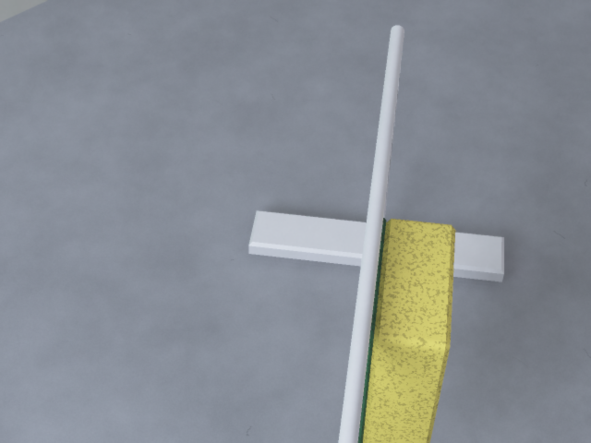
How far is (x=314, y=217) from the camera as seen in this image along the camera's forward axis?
65.0cm

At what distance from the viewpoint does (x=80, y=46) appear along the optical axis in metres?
0.78

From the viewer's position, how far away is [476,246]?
2.079 feet

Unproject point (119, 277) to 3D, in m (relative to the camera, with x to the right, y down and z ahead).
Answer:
(-0.111, 0.035, 0.633)

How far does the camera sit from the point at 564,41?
0.78 m

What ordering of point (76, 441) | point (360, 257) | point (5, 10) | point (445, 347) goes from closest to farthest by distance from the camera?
point (445, 347) → point (76, 441) → point (360, 257) → point (5, 10)

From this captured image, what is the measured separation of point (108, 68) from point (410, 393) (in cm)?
43.0

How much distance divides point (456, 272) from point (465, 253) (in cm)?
1.4

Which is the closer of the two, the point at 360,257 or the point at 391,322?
the point at 391,322

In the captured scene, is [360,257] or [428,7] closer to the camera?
[360,257]

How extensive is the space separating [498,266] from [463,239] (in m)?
0.03

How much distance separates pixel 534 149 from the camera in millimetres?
707

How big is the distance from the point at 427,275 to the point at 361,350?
5.5 centimetres

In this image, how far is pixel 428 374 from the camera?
0.41 m

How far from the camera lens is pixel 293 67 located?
2.504ft

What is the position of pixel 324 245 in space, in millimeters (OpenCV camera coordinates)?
(18, 15, 634)

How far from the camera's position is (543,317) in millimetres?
613
